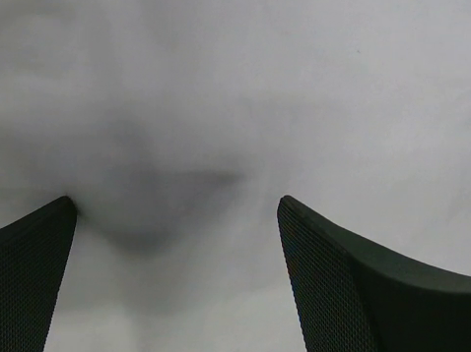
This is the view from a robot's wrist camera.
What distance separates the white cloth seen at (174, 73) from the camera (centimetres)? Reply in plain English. The white cloth appears at a camera distance of 14.6 cm.
